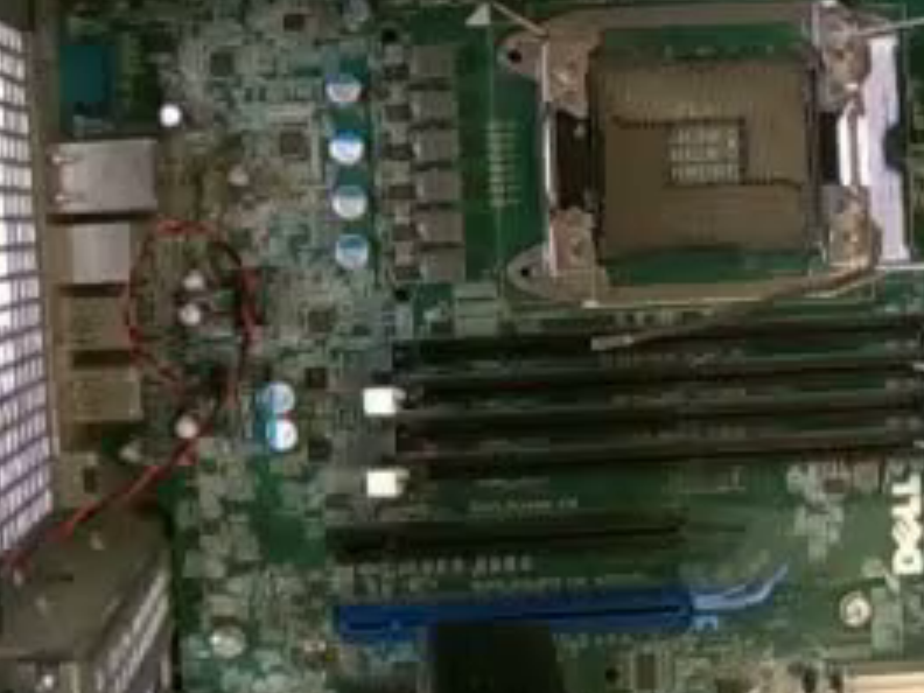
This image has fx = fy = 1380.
Query: Which half of the photo should I crop off to keep the cpu socket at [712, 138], left or right?
a: right
b: left
Result: b: left
Query: To get the cpu socket more centred, should the arm rotate the camera a bit left?
a: yes
b: no
Result: b: no
